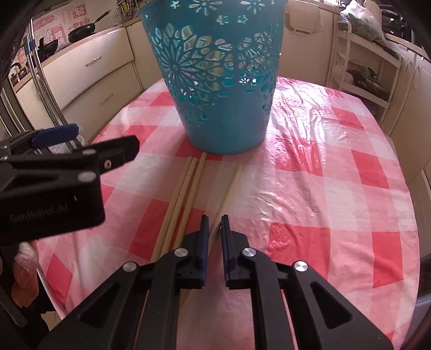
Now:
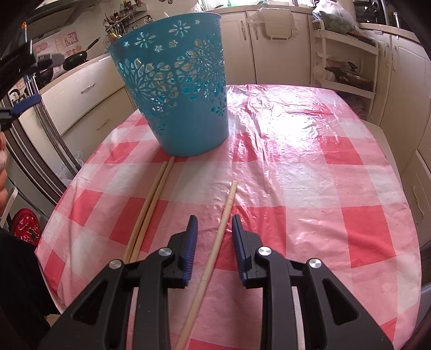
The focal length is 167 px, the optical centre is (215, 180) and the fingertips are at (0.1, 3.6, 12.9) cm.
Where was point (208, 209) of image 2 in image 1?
[254, 225]
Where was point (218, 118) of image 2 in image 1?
[264, 116]
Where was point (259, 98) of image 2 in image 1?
[292, 95]
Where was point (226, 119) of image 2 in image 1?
[269, 117]
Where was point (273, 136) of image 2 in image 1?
[313, 144]
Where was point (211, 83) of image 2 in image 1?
[269, 77]
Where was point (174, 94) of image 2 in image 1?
[228, 82]
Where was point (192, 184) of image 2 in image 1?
[231, 192]
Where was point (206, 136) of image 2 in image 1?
[248, 134]
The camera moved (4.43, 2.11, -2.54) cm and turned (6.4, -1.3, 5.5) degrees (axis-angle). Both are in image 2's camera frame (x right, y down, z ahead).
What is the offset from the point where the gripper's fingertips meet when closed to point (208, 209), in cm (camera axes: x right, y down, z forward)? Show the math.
Same point in image 1: (254, 225)
Lens distortion: small
Corrected for the turn = (254, 225) rotated by (-6.4, 1.3, -5.5) degrees = (265, 242)
Shift in x = 265 - 208 = 57 px
Pixels from centre = 265 - 215 = 50 px
Depth = (focal length * move right - pixels from centre * move ahead) / shift = (167 * 4.43 - 50 * (-2.54)) / 57 = (739.81 - (-127)) / 57 = 866.81 / 57 = 15.2 cm
Right of the camera = (x - centre x) * depth / focal length = (208 - 215) * 15.2 / 167 = -0.6 cm
Down from the camera = (y - centre y) * depth / focal length = (209 - 180) * 15.2 / 167 = 2.6 cm
Offset = (right, down, depth) - fingertips = (-0.6, 2.6, 15.2) - (0.1, 3.6, 12.9) = (-0.7, -1.0, 2.3) cm
Between the fingers? no
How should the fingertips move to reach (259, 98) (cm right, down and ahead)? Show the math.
Same point in image 1: (292, 95)
Lens distortion: too large to triangulate
Depth ≈ 28.7 cm
Right of the camera ≈ 8.6 cm
Down from the camera ≈ -15.9 cm
Offset = (right, down, depth) - fingertips = (8.6, -15.9, 28.7) - (0.1, 3.6, 12.9) = (8.5, -19.5, 15.8) cm
Between the fingers? no
